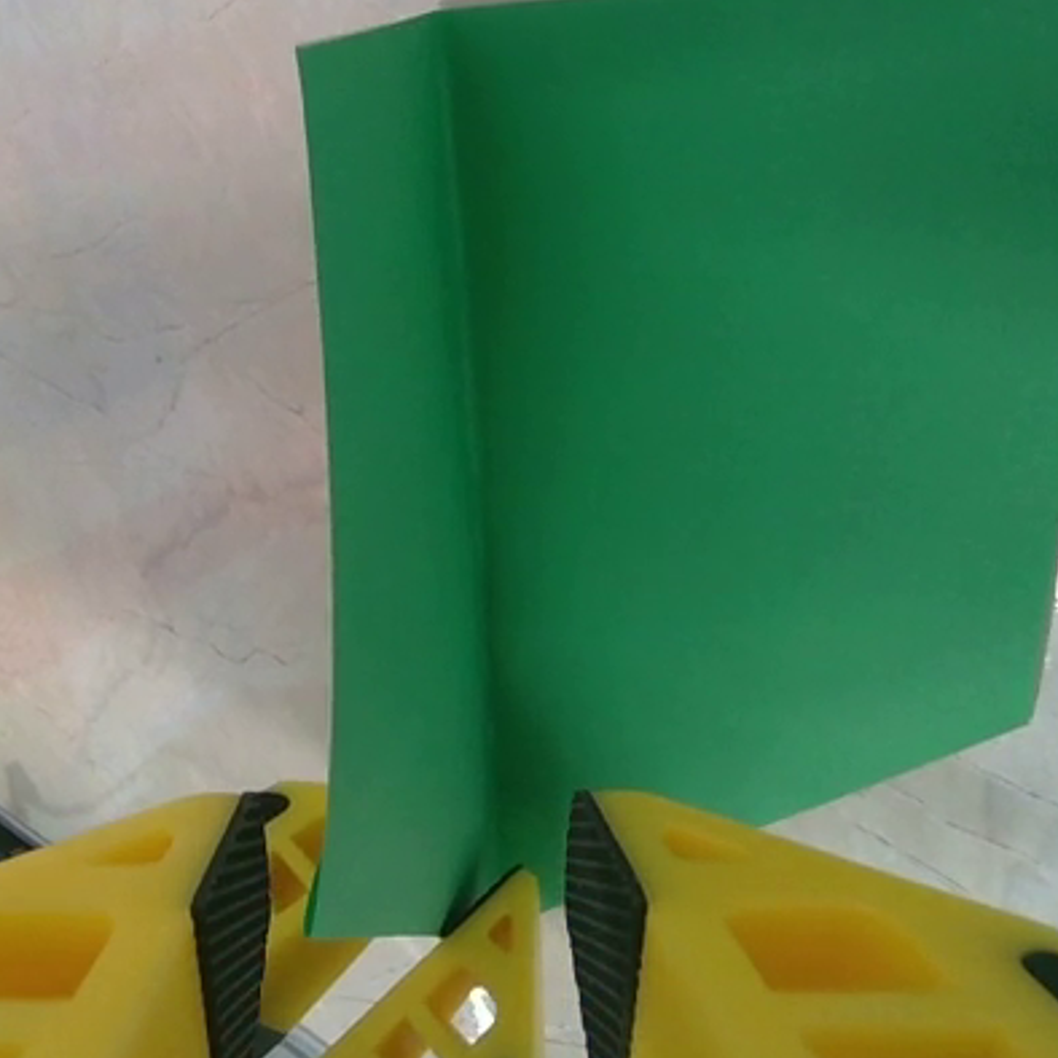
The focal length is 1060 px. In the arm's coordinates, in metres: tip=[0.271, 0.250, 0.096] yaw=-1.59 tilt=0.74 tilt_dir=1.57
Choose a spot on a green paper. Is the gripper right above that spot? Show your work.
Green paper: at (712, 275)
Spot straight below the gripper: (808, 498)
Error right in the image ≈ -0.019 m
Error up in the image ≈ 0.029 m
Image right, in the arm's axes = (cos(yaw), sin(yaw)) = (cos(-1.59), sin(-1.59)) = (-0.019, -1.000)
Image up, in the arm's axes = (-sin(yaw), cos(yaw)) = (1.000, -0.019)
Move = error right · image right + error up · image up = -0.019 · (-0.019, -1.000) + 0.029 · (1.000, -0.019) = (0.029, 0.018) m
Target = tip + move = (0.271, 0.250) + (0.029, 0.018) = (0.300, 0.268) m
Length of the move = √(0.029² + 0.018²) = 0.034 m
Lined up (within 0.02 m)? 0.034 ≥ 0.02, so no
